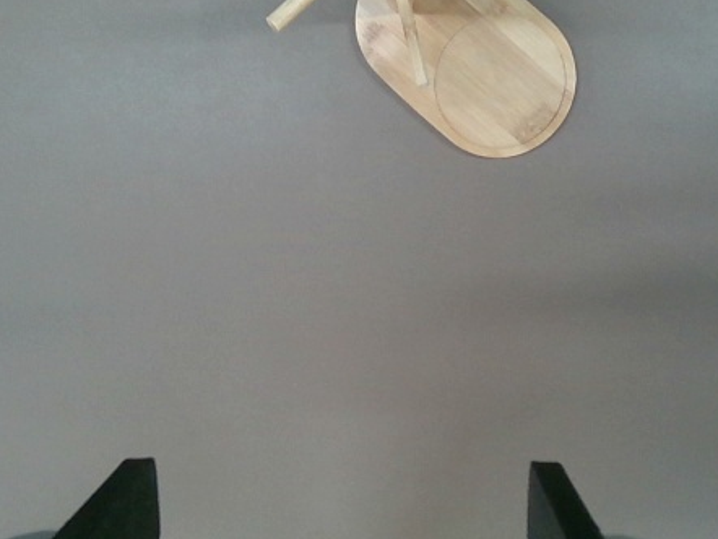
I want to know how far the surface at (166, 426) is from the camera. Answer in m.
0.679

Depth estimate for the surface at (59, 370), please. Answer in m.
0.674

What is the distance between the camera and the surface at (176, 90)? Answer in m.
0.601

